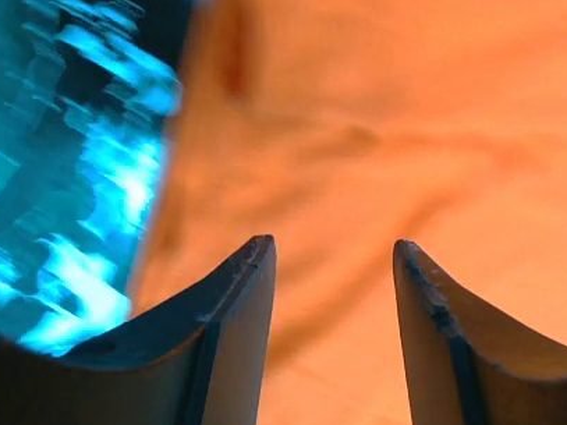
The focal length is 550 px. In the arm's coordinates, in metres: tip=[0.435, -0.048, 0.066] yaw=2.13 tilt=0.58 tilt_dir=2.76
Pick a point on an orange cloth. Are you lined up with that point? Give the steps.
Orange cloth: pixel (500, 57)
Going straight down, the gripper lands at: (265, 169)
Error right in the image ~ 0.097 m
Error up in the image ~ 0.028 m
Image right, in the arm's axes = (cos(yaw), sin(yaw)) = (cos(2.13), sin(2.13)) = (-0.531, 0.848)
Image up, in the arm's axes = (-sin(yaw), cos(yaw)) = (-0.848, -0.531)
Move = error right * image right + error up * image up = 0.097 * (-0.531, 0.848) + 0.028 * (-0.848, -0.531) = (-0.075, 0.067) m
Goal = tip + move = (0.435, -0.048) + (-0.075, 0.067) = (0.360, 0.019) m
Distance to move = sqrt((-0.075)**2 + 0.067**2) = 0.101 m
Lined up (within 0.02 m)? 0.101 >= 0.02, so no
